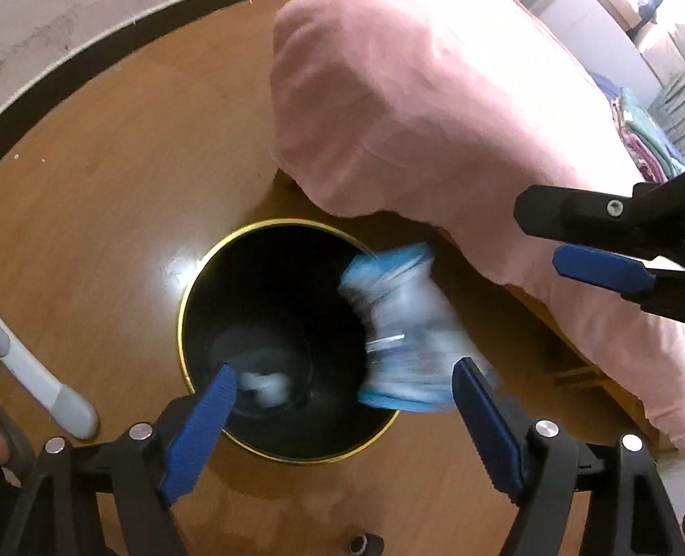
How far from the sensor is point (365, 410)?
36.5 centimetres

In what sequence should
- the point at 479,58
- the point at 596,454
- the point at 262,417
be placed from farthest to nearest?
the point at 262,417
the point at 479,58
the point at 596,454

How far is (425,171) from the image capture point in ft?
1.116

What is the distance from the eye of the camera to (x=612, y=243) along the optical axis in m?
0.080

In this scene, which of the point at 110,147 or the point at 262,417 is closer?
the point at 262,417

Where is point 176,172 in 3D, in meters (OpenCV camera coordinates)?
(-0.318, -0.203, 0.552)

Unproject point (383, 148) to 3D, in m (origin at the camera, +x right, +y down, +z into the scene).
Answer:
(0.043, -0.135, 0.324)

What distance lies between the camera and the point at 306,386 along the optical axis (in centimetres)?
47.6

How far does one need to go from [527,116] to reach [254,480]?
62.5cm

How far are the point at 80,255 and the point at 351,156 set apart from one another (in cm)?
46.8

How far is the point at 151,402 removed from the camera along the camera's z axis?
1.356 ft

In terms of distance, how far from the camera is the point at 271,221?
0.321 metres

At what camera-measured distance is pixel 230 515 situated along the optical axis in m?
0.401

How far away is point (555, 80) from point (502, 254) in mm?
620

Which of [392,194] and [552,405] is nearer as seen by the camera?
[392,194]

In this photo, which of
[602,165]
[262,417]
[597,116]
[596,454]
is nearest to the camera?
[596,454]

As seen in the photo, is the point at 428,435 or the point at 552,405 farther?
the point at 552,405

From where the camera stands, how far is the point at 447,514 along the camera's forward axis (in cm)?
54.6

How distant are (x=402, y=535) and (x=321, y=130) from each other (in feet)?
2.320

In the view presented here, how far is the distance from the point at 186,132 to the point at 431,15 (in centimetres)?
52.2

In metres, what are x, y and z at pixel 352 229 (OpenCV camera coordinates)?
(0.021, -0.100, 0.672)

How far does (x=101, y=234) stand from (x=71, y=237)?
6.2 centimetres

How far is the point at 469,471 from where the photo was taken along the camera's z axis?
0.601 meters
